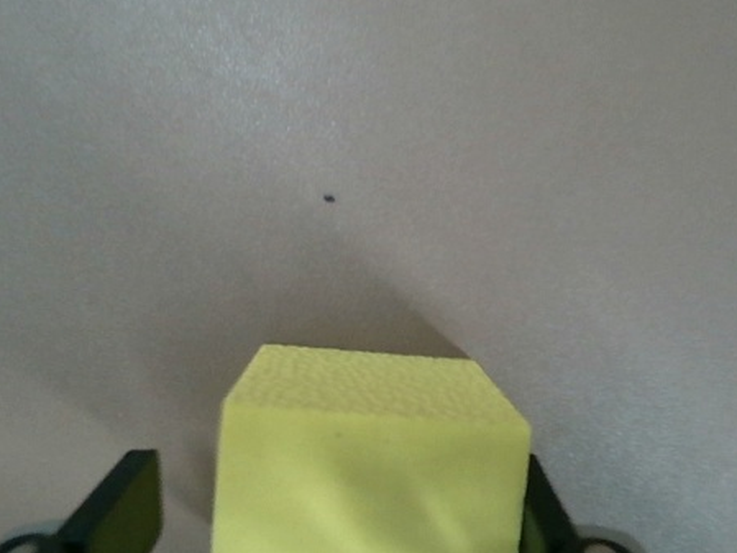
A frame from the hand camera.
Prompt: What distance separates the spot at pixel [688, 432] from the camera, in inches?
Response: 7.4 in

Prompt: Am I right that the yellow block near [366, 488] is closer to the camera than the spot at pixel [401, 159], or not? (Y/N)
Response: Y

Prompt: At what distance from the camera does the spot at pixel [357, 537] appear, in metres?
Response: 0.126 m

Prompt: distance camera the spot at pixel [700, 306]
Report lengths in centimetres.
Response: 18.5 cm

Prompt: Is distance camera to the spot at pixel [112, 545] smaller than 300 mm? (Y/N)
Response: Y

